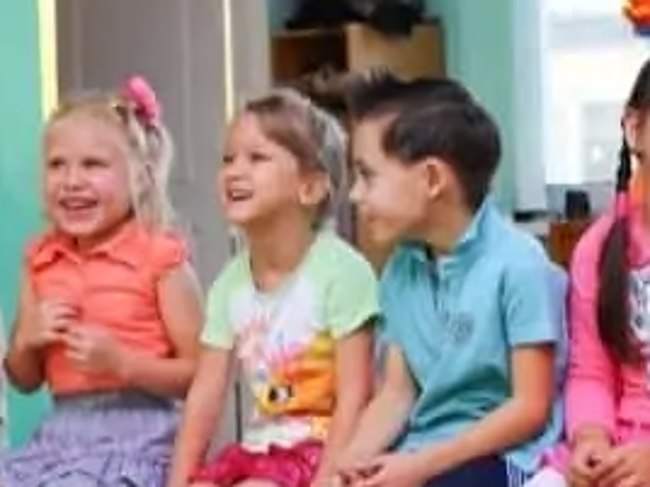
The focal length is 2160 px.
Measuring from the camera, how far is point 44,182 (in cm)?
268

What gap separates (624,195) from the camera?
2.28 m

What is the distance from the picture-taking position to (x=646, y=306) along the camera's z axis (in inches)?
87.3

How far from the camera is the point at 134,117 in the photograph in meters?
2.69

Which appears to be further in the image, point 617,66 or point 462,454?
point 617,66

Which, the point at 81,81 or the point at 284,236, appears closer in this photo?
the point at 284,236

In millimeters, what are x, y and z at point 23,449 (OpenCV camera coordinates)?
(-365, 249, 2621)

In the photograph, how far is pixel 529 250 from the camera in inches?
92.1

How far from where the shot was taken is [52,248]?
8.82 feet

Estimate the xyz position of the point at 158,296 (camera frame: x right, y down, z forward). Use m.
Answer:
(-0.20, 0.06, 2.63)

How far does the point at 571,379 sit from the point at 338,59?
3.51 metres

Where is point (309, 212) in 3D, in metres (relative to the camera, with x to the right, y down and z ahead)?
(-0.02, -0.04, 2.54)

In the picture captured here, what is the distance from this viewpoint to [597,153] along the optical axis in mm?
5841

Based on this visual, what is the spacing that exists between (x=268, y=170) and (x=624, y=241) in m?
0.47

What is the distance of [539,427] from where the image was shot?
2.28 metres

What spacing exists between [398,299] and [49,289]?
49 cm

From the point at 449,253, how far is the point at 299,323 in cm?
21

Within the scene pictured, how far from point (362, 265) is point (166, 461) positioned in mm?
341

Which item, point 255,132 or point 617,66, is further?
point 617,66

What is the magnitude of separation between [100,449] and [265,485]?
272 mm

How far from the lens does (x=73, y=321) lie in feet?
8.52
